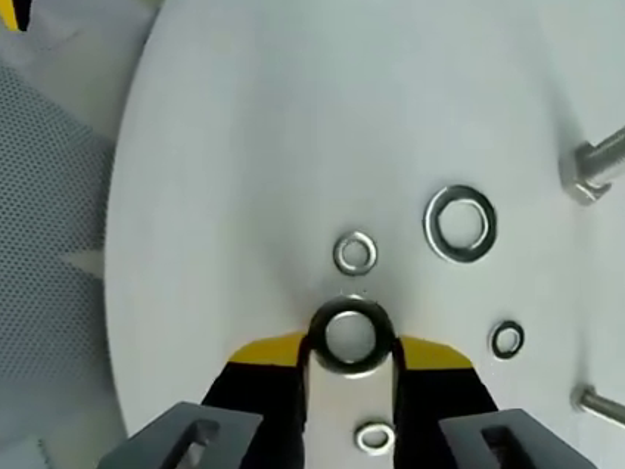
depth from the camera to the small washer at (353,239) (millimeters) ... 131
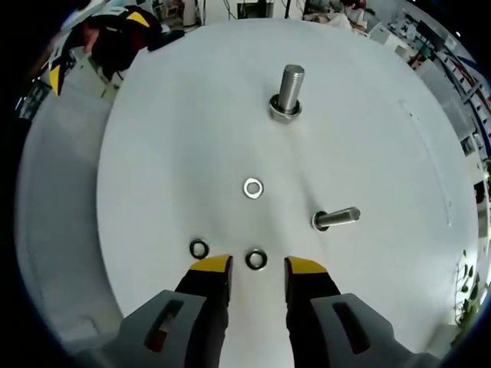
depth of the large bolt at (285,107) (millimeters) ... 153
